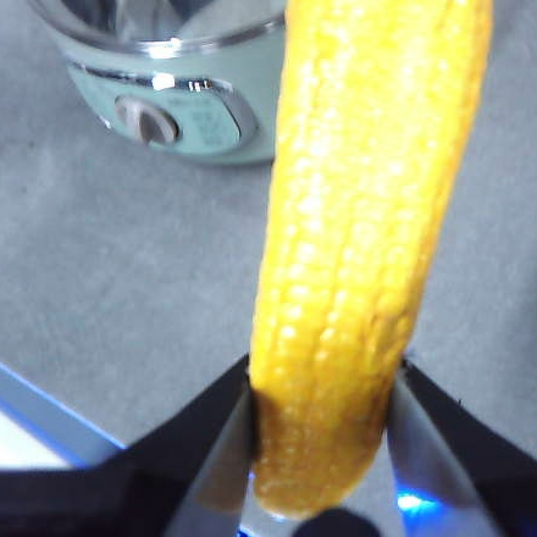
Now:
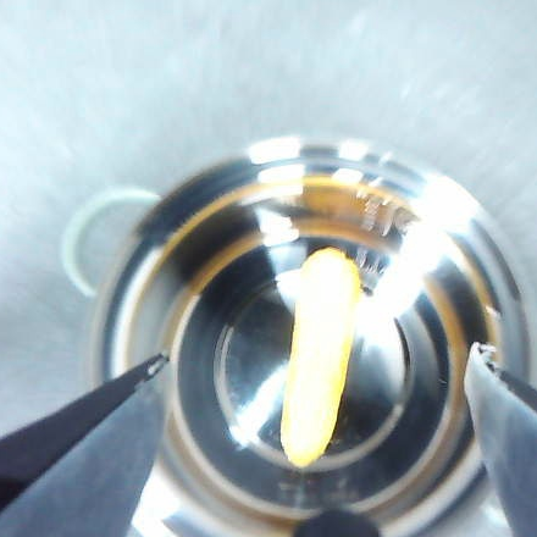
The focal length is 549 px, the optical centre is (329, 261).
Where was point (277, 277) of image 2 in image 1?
out of view
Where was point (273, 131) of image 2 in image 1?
out of view
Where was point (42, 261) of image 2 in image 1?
[4, 31]
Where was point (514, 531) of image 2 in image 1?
on the gripper
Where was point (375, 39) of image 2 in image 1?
out of view
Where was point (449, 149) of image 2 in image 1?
out of view
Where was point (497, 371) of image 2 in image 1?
on the gripper
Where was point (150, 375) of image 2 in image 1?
on the gripper
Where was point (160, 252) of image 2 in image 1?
out of view
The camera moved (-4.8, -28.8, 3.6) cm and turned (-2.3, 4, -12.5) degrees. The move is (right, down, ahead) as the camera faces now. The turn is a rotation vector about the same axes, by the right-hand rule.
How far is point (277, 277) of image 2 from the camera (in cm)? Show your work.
Match in image 1: out of view, so can't triangulate
Estimated depth ~ 37.1 cm
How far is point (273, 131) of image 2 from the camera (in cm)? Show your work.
Match in image 1: out of view, so can't triangulate
Estimated depth ~ 46.8 cm
